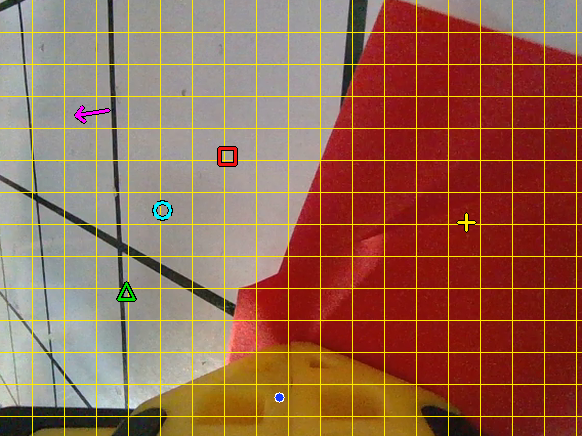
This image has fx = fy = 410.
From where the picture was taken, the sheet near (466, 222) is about 6.1 cm away.
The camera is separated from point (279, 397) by 6.6 cm.
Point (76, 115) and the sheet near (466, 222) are 16.1 cm apart.
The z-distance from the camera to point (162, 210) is 12.9 cm.
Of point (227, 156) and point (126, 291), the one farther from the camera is point (126, 291).
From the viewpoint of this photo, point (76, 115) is 16.5 cm away.
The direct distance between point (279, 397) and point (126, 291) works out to 10.9 cm.
